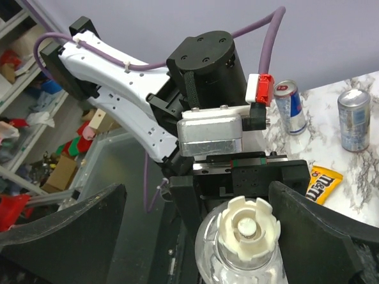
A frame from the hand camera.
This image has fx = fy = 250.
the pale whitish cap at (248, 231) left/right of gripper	Right.
